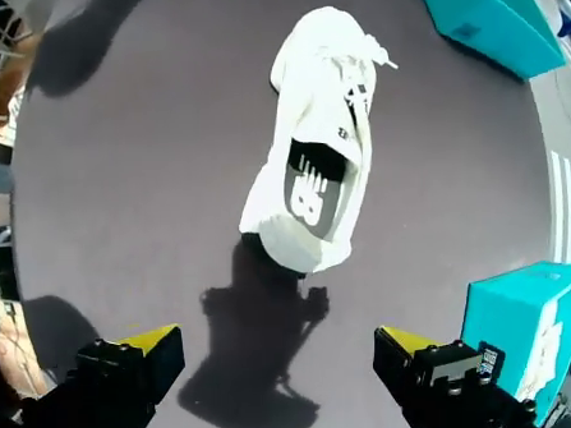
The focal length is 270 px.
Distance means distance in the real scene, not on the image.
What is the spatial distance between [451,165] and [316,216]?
0.228 m

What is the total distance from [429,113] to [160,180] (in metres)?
0.349

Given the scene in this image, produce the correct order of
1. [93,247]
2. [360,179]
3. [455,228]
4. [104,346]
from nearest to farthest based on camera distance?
[104,346] < [360,179] < [93,247] < [455,228]

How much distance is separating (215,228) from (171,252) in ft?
0.173

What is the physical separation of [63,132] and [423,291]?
49.9 cm

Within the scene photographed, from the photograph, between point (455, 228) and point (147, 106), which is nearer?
point (147, 106)

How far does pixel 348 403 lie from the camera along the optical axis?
0.293m

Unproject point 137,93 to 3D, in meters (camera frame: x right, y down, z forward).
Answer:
(-0.166, -0.140, 0.250)

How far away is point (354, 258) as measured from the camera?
0.292 metres

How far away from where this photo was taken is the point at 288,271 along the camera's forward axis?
0.915 feet

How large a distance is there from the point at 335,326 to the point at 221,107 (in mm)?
275

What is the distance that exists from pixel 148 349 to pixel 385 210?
0.282 meters

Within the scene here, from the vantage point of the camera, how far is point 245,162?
272 mm

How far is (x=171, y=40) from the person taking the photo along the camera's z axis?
25.7 centimetres

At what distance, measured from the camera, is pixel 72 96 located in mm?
233

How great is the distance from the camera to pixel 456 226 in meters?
0.321

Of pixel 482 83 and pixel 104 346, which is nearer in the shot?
pixel 104 346

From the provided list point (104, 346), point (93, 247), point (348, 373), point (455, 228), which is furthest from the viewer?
point (455, 228)

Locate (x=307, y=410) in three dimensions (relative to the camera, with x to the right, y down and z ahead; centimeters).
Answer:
(3.0, 25.6, 28.3)

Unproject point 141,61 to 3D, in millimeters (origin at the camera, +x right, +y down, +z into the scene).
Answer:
(-170, -185, 250)

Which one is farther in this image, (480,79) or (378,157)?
(480,79)

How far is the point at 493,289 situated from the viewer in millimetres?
283

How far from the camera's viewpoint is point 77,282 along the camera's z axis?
0.234 m
